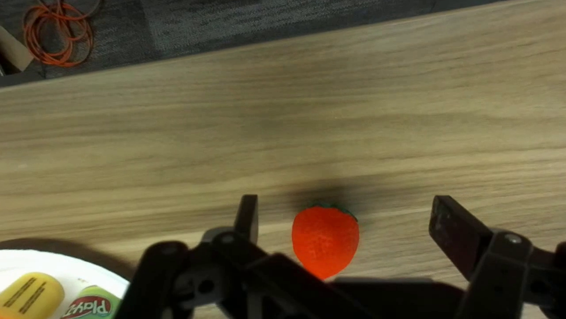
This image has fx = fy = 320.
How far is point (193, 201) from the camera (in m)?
0.232
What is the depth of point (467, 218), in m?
0.131
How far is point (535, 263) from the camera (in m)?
0.108
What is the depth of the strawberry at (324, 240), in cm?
20.1
